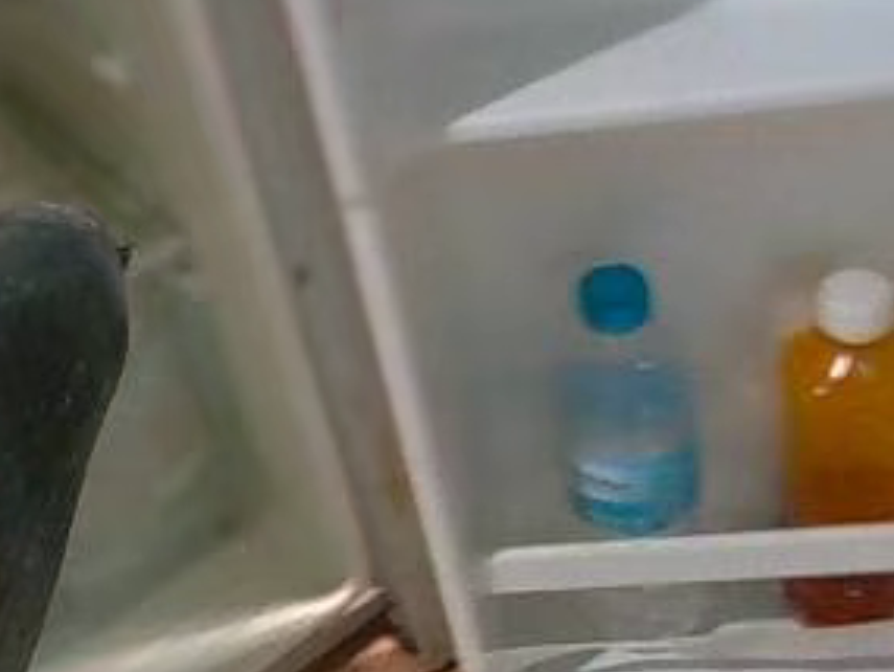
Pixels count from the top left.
Side to side, the width of the bottle @ column 625, row 397 is about 2.2 inches.
The estimated distance from the white screw cap @ column 857, row 296 to the bottle @ column 625, row 397 is 4.0 inches.
